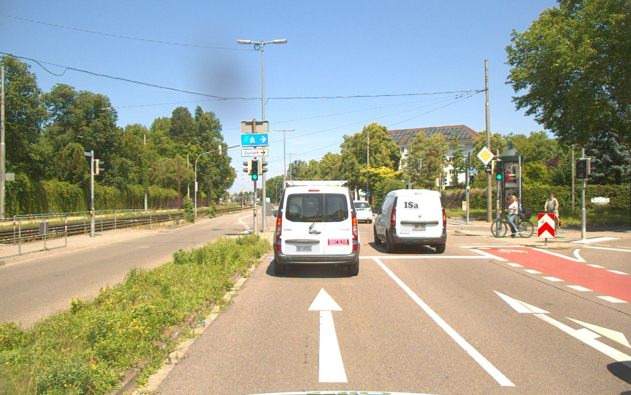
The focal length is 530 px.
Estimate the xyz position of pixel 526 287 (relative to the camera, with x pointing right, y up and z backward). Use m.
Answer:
(3.73, -1.61, -9.60)

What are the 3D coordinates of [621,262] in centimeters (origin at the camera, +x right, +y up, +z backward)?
(762, -164, -1344)

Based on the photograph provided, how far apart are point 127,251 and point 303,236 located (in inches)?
347

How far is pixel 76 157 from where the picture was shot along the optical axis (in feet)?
169

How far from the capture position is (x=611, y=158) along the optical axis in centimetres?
5308

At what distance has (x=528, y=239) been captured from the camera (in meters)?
20.6

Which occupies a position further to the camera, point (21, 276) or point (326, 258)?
point (21, 276)

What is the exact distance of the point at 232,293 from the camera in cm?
870

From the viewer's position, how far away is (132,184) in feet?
250

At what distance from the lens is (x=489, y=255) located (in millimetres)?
14579

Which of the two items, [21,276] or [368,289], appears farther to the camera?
[21,276]

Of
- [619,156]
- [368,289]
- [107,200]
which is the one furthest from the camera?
[107,200]

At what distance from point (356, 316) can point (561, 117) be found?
39.9m

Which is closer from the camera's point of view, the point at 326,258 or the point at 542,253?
the point at 326,258

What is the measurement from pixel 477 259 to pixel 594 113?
3287 cm

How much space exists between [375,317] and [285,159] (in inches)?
1986

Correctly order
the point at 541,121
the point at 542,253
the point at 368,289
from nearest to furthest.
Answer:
the point at 368,289 < the point at 542,253 < the point at 541,121

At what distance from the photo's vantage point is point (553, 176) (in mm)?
54135

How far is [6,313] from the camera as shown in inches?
290

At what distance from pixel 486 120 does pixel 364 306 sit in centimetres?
3220

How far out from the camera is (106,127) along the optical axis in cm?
6447

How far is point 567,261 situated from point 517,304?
6165 millimetres

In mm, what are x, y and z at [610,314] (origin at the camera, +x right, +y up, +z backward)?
(4065, -1605, -7435)
